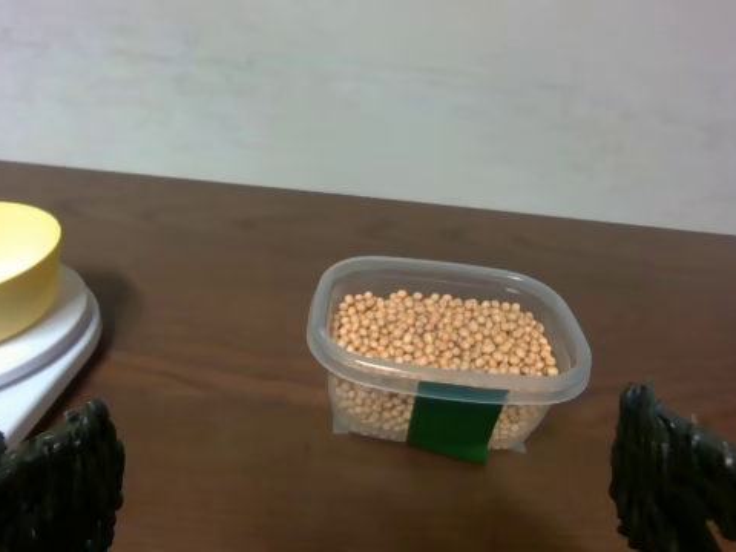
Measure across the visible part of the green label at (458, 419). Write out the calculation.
Physical span ≈ 4.7 cm
Edge pixels: (413, 408), (494, 428)
Span in the image = √((494 - 413)² + (428 - 408)²) = 83 px
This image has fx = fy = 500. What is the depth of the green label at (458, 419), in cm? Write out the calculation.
Distance = focal length × physical span / span in the image = 500 × 4.7 / 83 = 28.3 cm
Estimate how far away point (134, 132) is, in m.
0.587
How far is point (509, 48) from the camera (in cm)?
53.7
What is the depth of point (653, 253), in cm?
57.6
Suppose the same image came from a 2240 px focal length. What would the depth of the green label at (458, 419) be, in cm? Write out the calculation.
Distance = focal length × physical span / span in the image = 2240 × 4.7 / 83 = 126.8 cm
